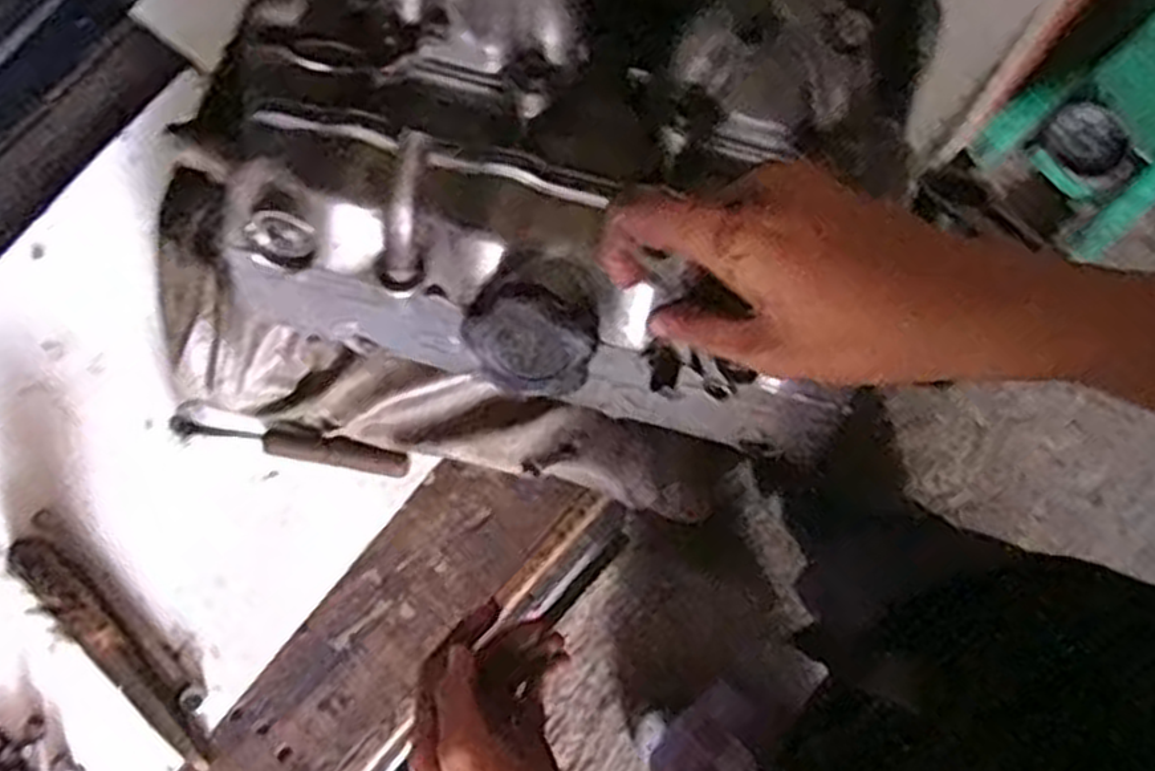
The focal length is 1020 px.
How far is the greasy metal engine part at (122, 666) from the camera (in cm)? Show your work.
Edges: (20, 538), (210, 767)
Actual size across the view ≈ 20.7 cm
Apparent size = √((210 − 20)² + (767 − 538)²) = 298 px
Depth = focal length × actual size ÷ apparent size = 1020 × 20.7 ÷ 298 = 70.9 cm
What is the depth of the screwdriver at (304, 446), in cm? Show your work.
Edges: (168, 422), (409, 466)
Actual size across the view ≈ 17.9 cm
Apparent size = √((409 − 168)² + (466 − 422)²) = 245 px
Depth = focal length × actual size ÷ apparent size = 1020 × 17.9 ÷ 245 = 74.5 cm
